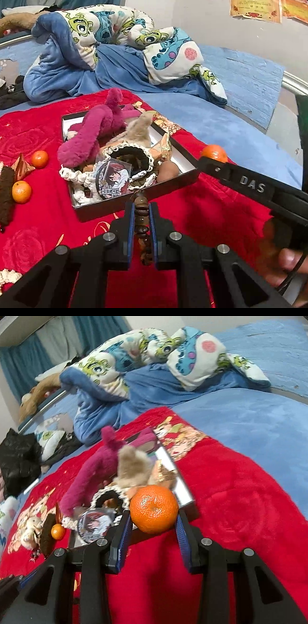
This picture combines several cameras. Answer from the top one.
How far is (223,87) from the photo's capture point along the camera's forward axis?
33.88 inches

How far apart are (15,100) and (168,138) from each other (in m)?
0.911

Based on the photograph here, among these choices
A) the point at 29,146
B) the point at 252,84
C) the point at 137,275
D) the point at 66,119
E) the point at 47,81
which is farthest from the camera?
the point at 252,84

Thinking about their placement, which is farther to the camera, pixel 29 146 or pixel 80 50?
pixel 80 50

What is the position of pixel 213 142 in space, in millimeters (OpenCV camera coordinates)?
(173, -36, 431)

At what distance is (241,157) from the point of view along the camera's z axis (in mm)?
385

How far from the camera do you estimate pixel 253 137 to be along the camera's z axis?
0.516 meters

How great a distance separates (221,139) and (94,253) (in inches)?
18.45

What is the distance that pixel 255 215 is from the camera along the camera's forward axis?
21.7 centimetres

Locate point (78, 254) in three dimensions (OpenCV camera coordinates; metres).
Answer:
(-0.036, 0.050, 0.058)

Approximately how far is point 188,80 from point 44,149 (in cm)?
87.2

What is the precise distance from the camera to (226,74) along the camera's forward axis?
0.838 m

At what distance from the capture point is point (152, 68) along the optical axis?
2.585ft

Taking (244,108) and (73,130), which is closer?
(73,130)

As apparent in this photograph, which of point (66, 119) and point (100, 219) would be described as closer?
point (100, 219)

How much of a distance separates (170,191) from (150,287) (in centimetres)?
15.0

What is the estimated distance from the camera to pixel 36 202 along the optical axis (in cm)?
19.0

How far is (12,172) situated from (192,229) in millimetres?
321

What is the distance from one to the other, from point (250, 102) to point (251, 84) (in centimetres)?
11.0

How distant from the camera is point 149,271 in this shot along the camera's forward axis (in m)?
0.145

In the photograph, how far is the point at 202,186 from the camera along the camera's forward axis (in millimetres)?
267

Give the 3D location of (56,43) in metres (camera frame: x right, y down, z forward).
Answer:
(-0.451, -0.558, 0.508)

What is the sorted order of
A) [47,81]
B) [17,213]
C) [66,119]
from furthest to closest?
[47,81], [66,119], [17,213]
